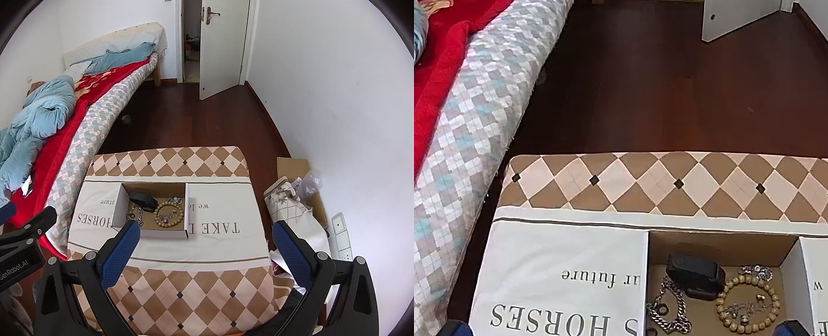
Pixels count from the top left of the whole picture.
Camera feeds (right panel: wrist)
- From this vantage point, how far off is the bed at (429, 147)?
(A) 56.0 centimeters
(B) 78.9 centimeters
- A
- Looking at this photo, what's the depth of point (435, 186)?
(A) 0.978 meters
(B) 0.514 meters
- B
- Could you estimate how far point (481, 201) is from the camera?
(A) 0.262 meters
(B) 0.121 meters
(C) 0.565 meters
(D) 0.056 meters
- C
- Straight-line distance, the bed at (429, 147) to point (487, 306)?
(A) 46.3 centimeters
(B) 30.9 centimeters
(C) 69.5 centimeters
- B
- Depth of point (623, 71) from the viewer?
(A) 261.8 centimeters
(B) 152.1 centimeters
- B
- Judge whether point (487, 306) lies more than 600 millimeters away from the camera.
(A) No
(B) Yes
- A
